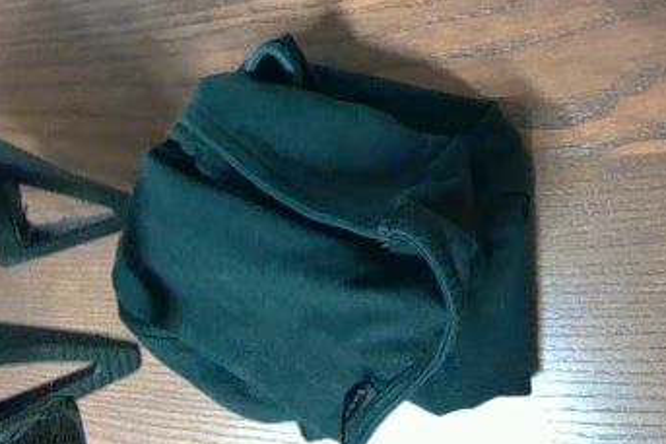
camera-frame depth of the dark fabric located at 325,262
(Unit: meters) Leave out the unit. 0.231
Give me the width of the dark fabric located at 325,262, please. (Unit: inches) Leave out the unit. 6.9
